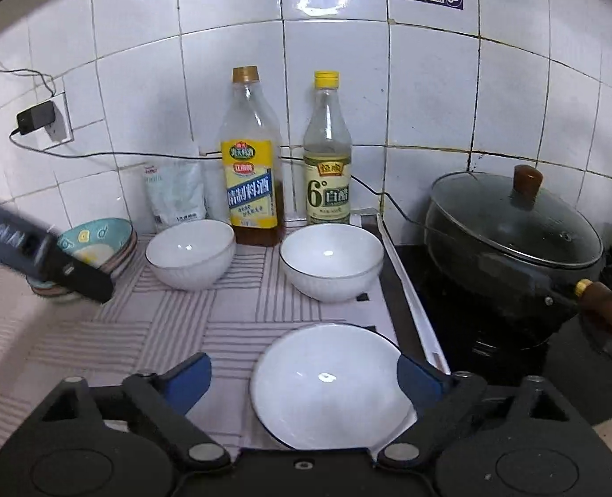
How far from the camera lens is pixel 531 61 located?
0.421 meters

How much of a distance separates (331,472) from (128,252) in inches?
18.98

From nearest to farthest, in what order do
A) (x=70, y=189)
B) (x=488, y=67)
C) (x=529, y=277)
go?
1. (x=529, y=277)
2. (x=488, y=67)
3. (x=70, y=189)

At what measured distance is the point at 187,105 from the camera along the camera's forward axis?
0.475 metres

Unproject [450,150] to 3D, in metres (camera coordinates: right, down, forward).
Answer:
(0.252, -0.176, 0.523)

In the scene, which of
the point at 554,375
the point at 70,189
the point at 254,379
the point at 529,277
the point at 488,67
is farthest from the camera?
the point at 70,189

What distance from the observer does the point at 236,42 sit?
0.427m

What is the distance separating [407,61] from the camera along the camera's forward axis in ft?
1.465

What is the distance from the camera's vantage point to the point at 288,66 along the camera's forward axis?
452 mm

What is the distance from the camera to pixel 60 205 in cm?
54.2

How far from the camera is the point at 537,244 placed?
30.3cm

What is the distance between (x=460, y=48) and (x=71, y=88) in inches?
26.19

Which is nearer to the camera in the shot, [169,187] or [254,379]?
[254,379]

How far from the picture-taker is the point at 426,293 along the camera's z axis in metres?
0.466

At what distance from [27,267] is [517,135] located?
2.254ft

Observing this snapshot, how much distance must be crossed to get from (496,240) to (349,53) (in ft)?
1.135

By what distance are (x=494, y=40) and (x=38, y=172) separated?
0.886 m

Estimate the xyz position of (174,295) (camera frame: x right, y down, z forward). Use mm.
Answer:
(-177, 61, 415)

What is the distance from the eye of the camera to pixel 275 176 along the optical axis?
1.529 ft

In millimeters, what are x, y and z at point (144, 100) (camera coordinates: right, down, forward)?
(-263, -252, 462)

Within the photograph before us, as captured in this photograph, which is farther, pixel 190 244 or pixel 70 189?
pixel 70 189

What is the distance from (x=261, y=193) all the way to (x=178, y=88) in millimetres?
229

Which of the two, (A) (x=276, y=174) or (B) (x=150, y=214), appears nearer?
(A) (x=276, y=174)
